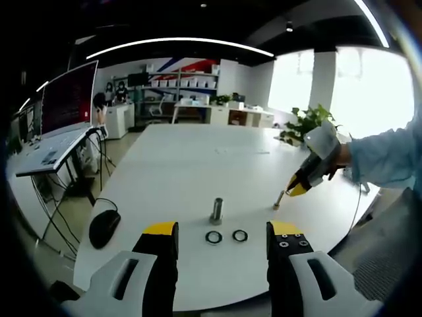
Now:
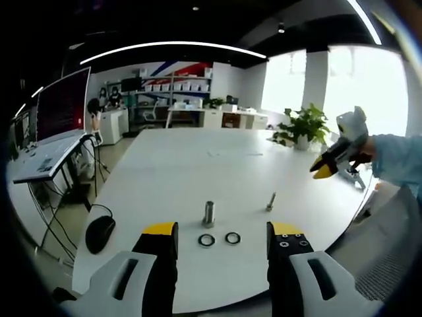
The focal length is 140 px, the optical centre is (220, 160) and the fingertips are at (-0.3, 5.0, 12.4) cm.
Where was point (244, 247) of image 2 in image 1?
[251, 245]
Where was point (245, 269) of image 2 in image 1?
[251, 267]
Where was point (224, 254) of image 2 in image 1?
[231, 252]
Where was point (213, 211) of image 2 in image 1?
[221, 208]
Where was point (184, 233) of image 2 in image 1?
[191, 230]
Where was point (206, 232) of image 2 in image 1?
[214, 229]
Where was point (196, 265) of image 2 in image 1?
[203, 263]
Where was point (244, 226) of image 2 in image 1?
[251, 224]
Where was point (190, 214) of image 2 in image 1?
[197, 210]
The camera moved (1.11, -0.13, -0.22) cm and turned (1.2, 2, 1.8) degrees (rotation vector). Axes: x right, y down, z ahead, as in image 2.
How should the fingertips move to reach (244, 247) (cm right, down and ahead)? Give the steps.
Same point in image 1: (251, 245)
Lens distortion: too large to triangulate
Depth by eye ≈ 25.3 cm
Right of the camera ≈ 5.3 cm
Down from the camera ≈ 18.6 cm
Offset = (right, down, depth) − fingertips = (5.3, 18.6, 25.3) − (-0.3, 5.0, 12.4) = (5.6, 13.6, 12.9) cm
If I closed now, would that point be between the fingertips? no
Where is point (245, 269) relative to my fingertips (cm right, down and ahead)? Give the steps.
Same point in image 1: (251, 267)
Lens distortion: too large to triangulate
Depth by eye ≈ 20.6 cm
Right of the camera ≈ 4.9 cm
Down from the camera ≈ 20.8 cm
Offset = (right, down, depth) − fingertips = (4.9, 20.8, 20.6) − (-0.3, 5.0, 12.4) = (5.2, 15.8, 8.2) cm
If I closed now, would that point be between the fingertips? no
